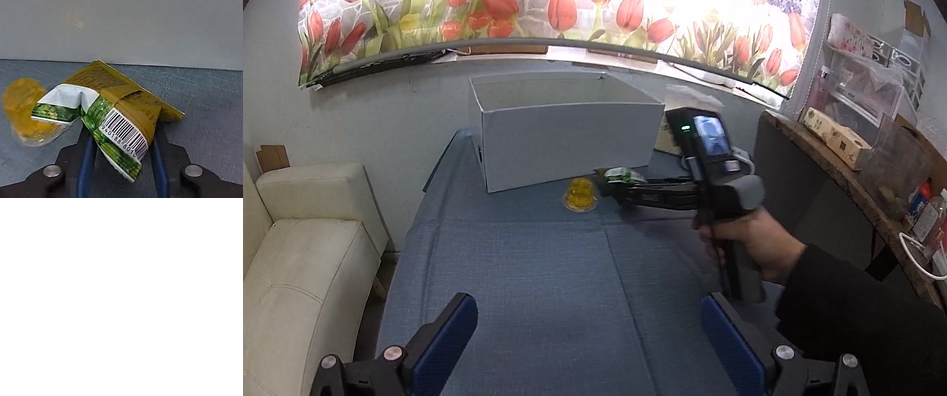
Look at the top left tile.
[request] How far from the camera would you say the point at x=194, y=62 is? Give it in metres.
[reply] 0.165 m
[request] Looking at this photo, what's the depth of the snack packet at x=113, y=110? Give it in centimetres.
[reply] 10.6 cm
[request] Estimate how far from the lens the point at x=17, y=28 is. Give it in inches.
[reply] 6.4 in
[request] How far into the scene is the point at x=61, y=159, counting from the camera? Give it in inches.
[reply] 3.6 in
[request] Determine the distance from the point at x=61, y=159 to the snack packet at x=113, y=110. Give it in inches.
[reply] 1.3 in
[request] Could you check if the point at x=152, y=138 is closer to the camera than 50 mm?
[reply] No
